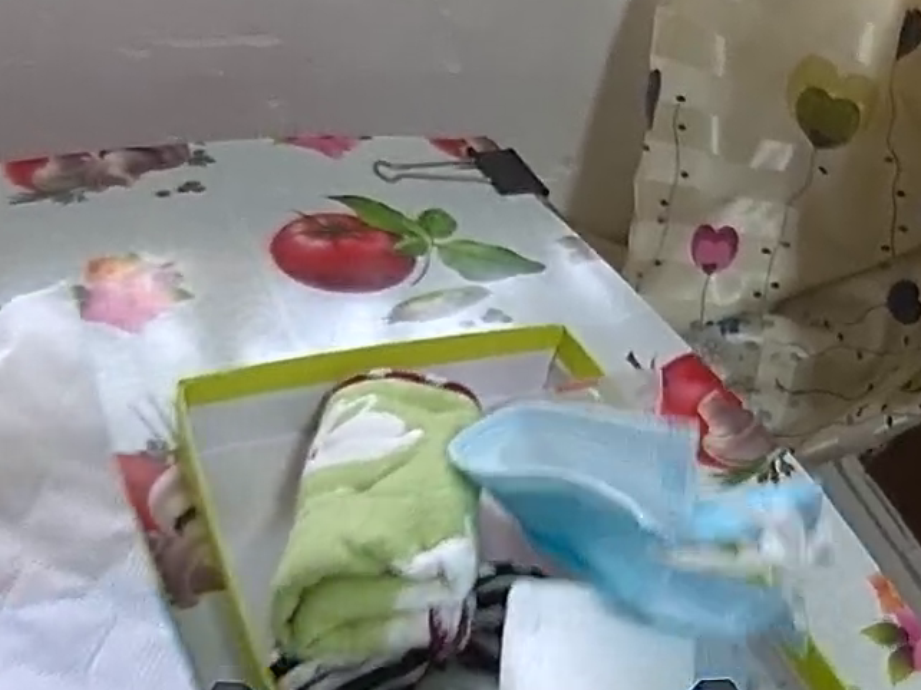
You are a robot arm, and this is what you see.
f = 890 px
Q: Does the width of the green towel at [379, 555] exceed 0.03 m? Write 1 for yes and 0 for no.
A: 1
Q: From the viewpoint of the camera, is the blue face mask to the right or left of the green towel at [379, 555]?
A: Right
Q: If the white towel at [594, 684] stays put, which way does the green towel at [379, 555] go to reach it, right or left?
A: Right
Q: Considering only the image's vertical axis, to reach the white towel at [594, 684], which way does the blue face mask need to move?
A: Down
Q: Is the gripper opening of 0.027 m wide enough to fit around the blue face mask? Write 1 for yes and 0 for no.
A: 0
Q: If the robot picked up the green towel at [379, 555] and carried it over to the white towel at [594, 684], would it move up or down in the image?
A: Down
